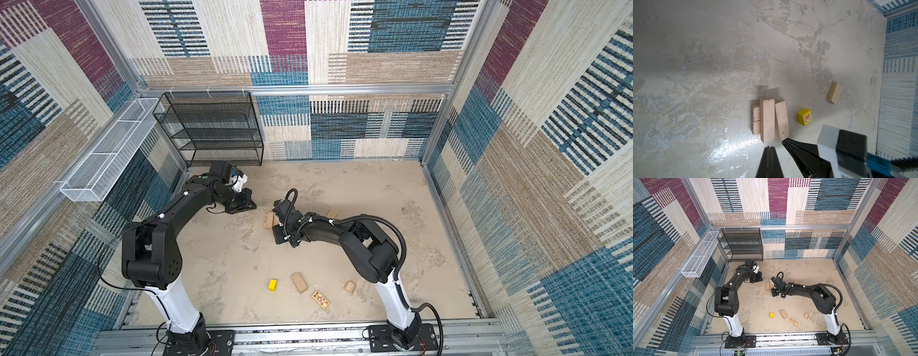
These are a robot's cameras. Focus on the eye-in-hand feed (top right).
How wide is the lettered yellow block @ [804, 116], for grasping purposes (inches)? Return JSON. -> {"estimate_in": 1.4}
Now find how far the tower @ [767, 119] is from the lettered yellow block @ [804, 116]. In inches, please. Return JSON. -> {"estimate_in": 4.2}
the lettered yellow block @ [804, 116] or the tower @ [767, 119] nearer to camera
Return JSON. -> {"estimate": "tower"}
